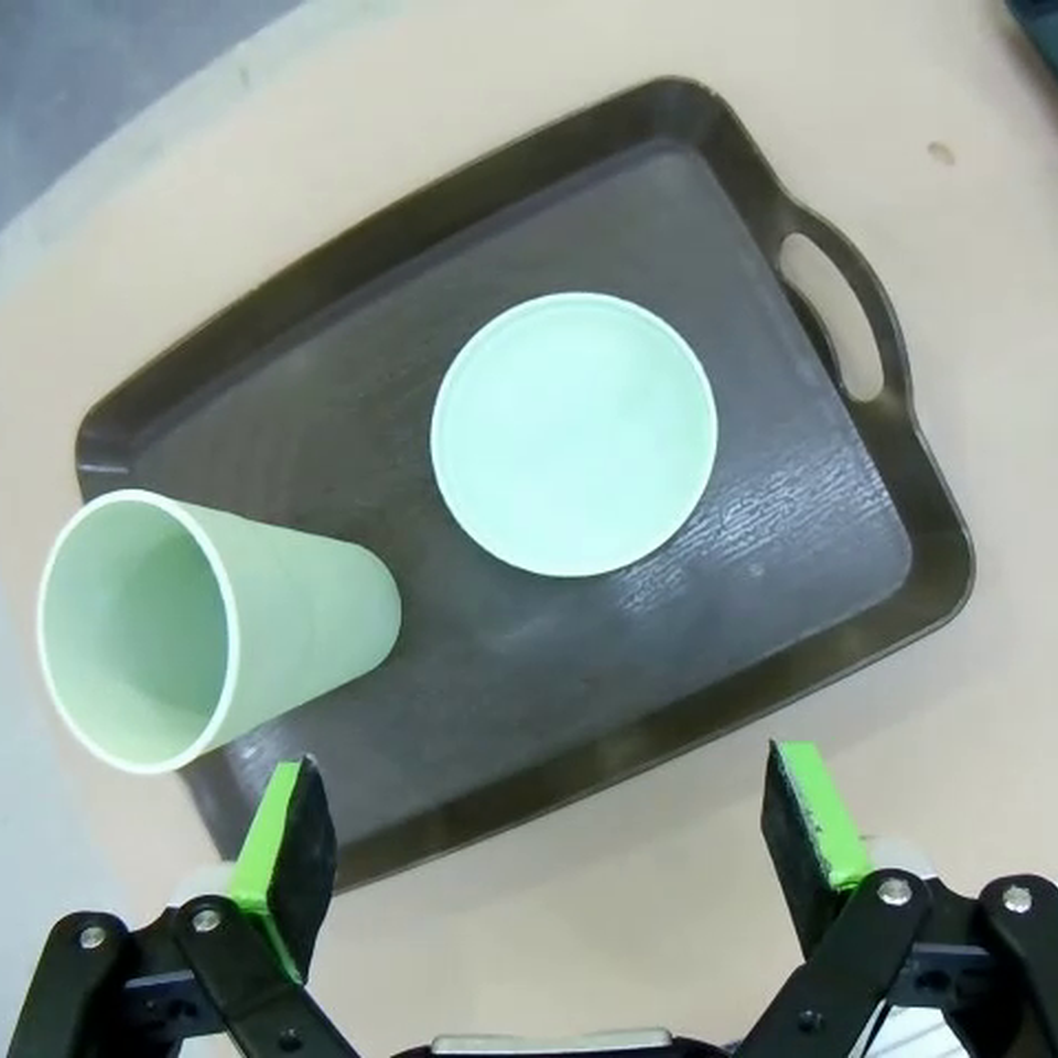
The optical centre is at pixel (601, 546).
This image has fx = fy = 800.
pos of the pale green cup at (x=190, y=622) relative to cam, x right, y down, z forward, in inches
(-6.5, 1.2, 11.5)

